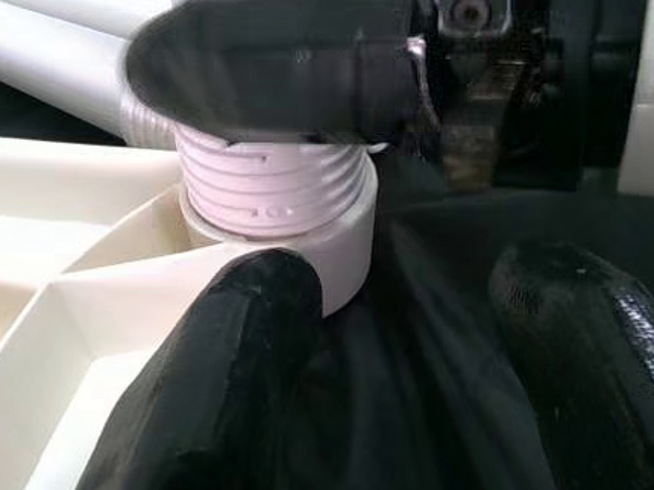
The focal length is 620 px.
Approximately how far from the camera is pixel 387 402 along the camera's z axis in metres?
0.161

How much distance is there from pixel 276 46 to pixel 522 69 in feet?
0.136

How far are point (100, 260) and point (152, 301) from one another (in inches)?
0.79

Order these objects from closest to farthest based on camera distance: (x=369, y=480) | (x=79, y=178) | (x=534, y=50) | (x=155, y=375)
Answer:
1. (x=155, y=375)
2. (x=534, y=50)
3. (x=369, y=480)
4. (x=79, y=178)

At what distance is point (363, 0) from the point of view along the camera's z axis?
0.103m

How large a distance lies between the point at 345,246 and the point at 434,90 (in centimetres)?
7.3

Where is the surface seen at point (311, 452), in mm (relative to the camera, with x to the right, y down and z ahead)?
(-3, 50, 152)

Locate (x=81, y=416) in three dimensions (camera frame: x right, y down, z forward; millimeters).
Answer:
(-60, 42, 157)

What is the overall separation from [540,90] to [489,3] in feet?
0.054

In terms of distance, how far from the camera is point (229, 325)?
0.072 meters

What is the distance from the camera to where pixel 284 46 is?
0.105 meters

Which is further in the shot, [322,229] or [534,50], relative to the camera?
[322,229]

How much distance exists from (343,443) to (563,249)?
0.284ft

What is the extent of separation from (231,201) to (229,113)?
0.039m

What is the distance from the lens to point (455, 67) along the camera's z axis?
0.103 meters

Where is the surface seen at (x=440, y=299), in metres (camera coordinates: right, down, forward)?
(0.035, 0.016, 0.186)

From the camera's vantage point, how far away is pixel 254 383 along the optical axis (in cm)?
6.6

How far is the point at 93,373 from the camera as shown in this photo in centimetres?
16.6

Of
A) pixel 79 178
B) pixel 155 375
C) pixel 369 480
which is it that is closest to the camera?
pixel 155 375

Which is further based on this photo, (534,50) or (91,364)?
(91,364)

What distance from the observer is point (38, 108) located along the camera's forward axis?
26.9 cm

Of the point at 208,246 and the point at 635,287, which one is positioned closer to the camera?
the point at 635,287

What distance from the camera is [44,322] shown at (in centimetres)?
15.4
